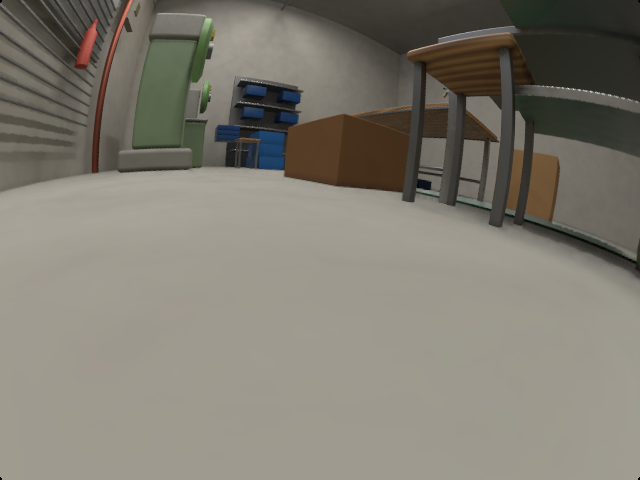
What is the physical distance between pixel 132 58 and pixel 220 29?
2403mm

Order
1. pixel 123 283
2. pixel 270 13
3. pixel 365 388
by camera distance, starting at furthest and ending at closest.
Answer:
pixel 270 13 > pixel 123 283 > pixel 365 388

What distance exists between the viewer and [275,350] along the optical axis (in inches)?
2.89

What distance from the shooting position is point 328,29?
5.535 metres

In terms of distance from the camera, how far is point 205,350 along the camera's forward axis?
0.067m

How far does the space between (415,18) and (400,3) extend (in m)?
0.829

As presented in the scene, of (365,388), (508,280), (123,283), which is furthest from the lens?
(508,280)

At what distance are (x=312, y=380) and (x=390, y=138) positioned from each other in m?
1.117

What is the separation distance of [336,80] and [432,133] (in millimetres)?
5310

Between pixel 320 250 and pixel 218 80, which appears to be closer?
pixel 320 250

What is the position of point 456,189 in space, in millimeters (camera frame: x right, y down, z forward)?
(514, -190, 790)

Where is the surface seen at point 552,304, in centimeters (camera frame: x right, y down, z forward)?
(16.4, 4.6, 10.8)

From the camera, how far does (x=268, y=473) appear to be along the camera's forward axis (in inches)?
1.29

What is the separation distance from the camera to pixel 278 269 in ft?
0.449

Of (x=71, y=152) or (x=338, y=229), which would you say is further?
(x=71, y=152)

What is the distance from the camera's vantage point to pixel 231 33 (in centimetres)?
435.2

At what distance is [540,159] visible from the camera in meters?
1.463

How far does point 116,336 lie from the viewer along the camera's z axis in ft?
0.196

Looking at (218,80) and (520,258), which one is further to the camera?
(218,80)

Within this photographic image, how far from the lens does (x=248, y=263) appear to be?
0.459 feet

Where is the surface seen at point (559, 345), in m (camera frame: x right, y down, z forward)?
(0.120, 0.053, 0.068)

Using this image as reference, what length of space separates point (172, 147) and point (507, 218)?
8.816 ft

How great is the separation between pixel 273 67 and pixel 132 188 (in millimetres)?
6680
